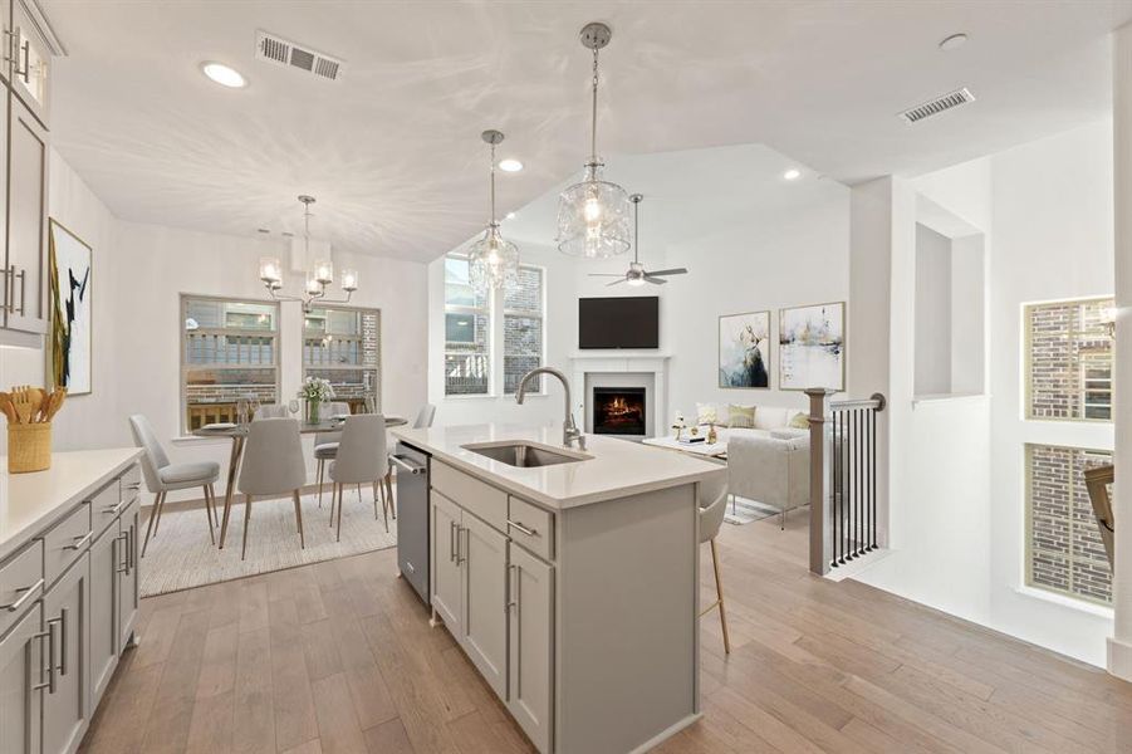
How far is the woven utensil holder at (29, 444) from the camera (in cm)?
174.7
